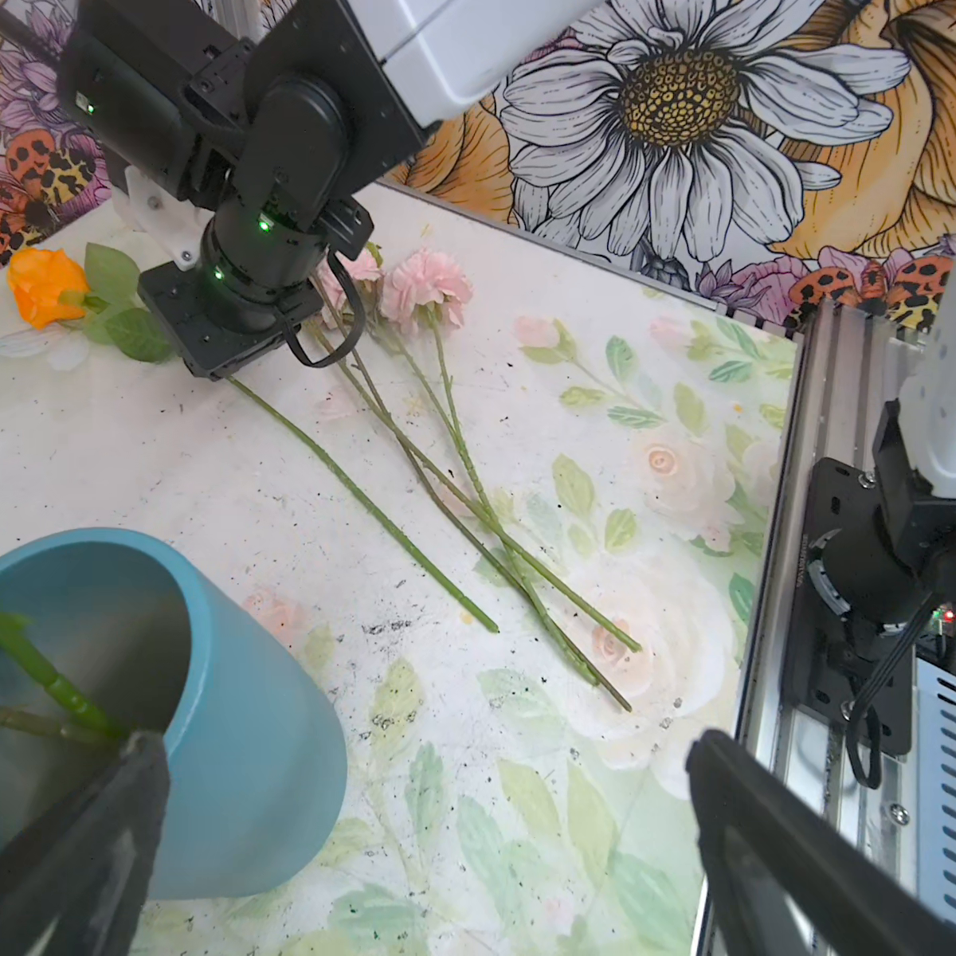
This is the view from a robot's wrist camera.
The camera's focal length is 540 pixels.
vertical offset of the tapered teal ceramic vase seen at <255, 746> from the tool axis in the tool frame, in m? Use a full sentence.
In the gripper's own frame, the vertical correction needed to align with the tapered teal ceramic vase seen at <255, 746> is 0.047 meters down.
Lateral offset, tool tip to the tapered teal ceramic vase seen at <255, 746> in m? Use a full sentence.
Laterally, the tapered teal ceramic vase seen at <255, 746> lies away from the gripper tips by 0.050 meters left.
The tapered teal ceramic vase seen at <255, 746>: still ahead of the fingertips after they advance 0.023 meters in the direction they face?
Yes.
